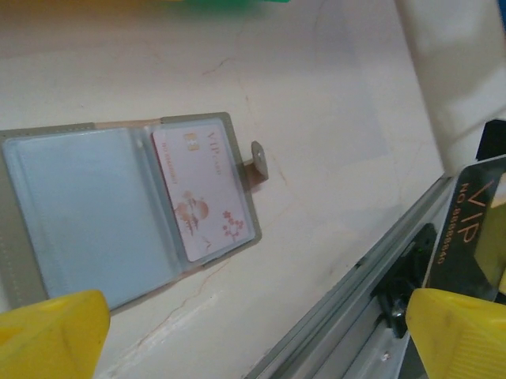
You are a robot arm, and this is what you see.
fingertips to the left of the card holder at x=109, y=224? True or false? -> False
Is the thin card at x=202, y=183 found to the left or right of the card holder at x=109, y=224 in this wrist-cam image? -> Right
Does 20 cm of forward motion overshoot the thin card, in terms of where the gripper's fingertips end up? True or false? -> True
